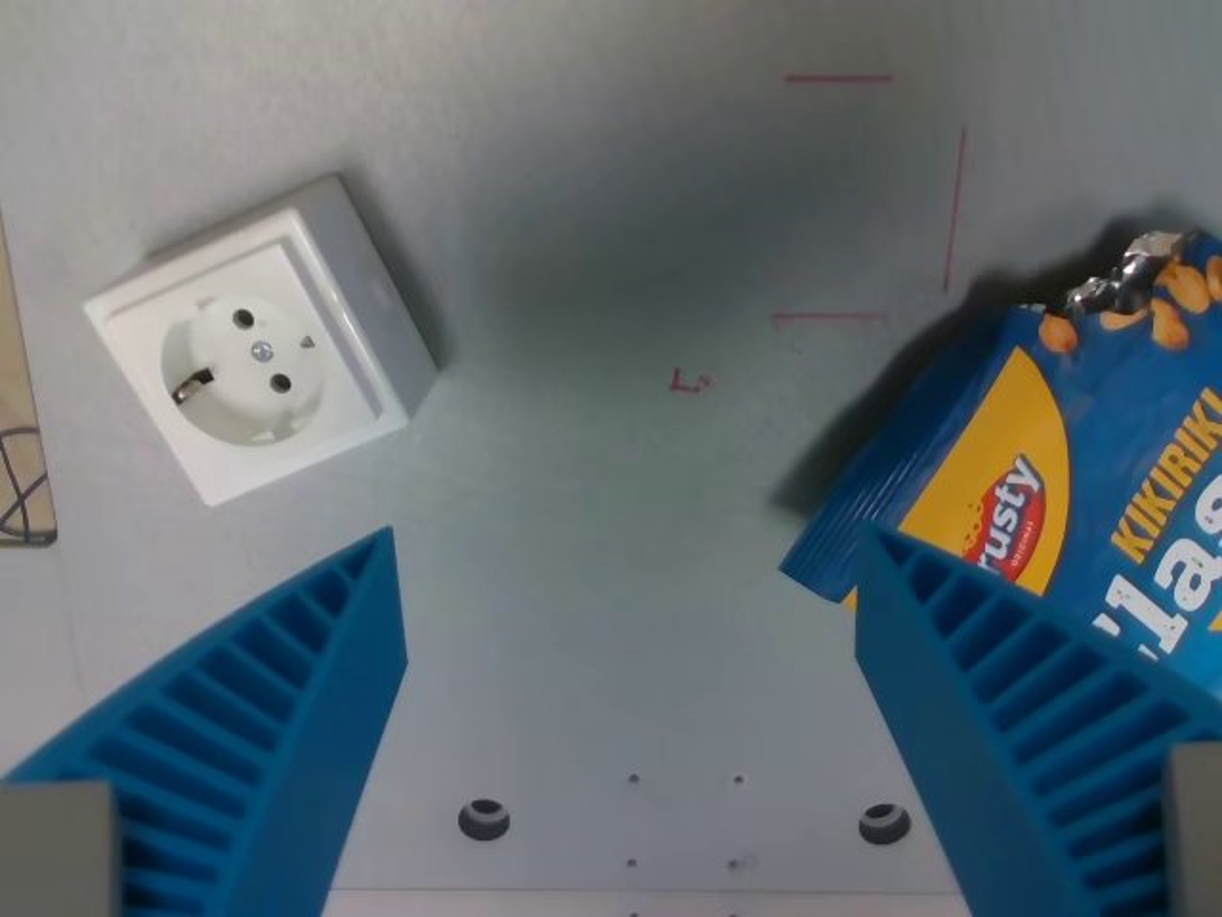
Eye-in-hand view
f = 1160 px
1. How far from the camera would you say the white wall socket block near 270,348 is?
Estimated at 11.4 in.
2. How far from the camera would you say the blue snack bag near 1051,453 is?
Estimated at 11.8 in.
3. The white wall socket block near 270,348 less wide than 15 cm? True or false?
true
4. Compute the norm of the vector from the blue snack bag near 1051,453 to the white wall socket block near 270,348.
7.9 in
